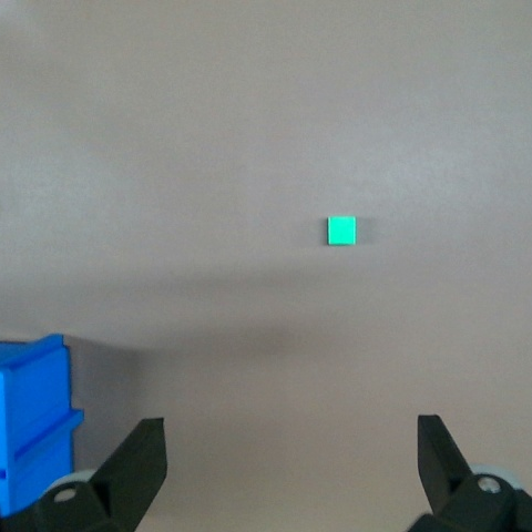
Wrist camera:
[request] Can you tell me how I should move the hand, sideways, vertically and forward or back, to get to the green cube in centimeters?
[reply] right by 4.2 / up by 6.7 / forward by 40.6
